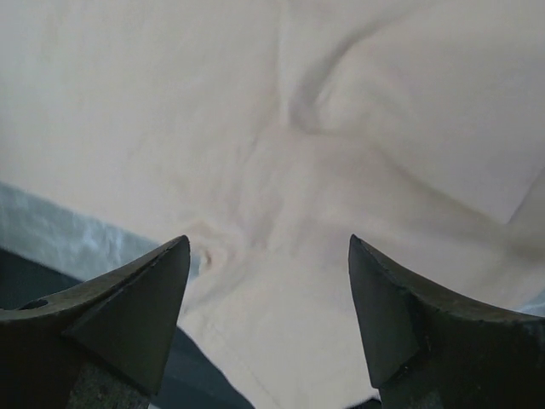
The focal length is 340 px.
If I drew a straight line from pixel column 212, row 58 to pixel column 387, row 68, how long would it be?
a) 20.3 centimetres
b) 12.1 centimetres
b) 12.1 centimetres
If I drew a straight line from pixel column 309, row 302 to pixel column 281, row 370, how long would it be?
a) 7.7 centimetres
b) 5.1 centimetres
a) 7.7 centimetres
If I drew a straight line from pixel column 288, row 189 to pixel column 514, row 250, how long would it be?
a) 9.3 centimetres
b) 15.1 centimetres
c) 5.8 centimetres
b) 15.1 centimetres
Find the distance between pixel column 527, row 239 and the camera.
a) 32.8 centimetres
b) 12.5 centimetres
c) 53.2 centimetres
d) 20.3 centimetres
d) 20.3 centimetres
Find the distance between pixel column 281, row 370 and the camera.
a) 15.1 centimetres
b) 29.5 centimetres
b) 29.5 centimetres
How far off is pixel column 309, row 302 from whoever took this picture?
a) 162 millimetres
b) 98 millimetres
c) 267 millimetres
c) 267 millimetres
